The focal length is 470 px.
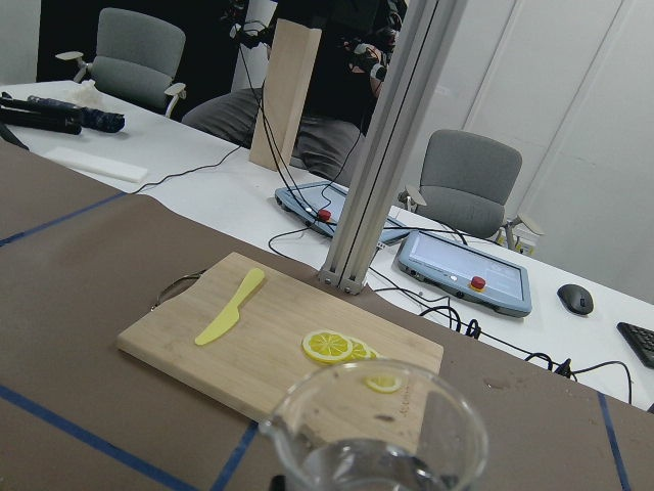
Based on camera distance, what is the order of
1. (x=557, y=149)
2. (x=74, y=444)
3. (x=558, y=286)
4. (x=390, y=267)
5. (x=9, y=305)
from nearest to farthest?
(x=74, y=444) < (x=9, y=305) < (x=390, y=267) < (x=558, y=286) < (x=557, y=149)

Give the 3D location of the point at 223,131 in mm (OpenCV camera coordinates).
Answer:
(-344, -368, 1548)

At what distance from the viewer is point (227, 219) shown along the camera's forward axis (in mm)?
1040

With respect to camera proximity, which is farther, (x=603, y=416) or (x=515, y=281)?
(x=515, y=281)

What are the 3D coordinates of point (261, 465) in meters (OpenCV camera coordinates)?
(-0.061, 0.201, 0.429)

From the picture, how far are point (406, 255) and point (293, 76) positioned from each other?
1.894 ft

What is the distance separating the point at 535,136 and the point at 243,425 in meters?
2.300

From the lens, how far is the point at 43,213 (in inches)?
26.81

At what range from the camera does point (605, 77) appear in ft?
7.097

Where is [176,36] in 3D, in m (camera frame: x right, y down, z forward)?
(-0.783, -1.069, 2.434)

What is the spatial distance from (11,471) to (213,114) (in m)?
1.344

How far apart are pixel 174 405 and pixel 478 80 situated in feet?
7.445

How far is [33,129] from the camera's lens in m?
1.167

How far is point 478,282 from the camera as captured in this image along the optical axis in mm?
992

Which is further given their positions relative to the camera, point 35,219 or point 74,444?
point 35,219

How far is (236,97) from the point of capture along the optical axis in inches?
63.36

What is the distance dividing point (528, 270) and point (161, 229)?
94.2 centimetres

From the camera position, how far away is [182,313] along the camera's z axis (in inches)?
21.58

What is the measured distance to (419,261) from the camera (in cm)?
105.1

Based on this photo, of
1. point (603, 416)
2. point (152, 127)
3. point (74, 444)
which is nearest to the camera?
point (74, 444)

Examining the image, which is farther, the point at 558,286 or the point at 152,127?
the point at 152,127

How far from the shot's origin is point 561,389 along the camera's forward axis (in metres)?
0.655

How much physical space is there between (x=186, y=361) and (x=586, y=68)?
2340 millimetres
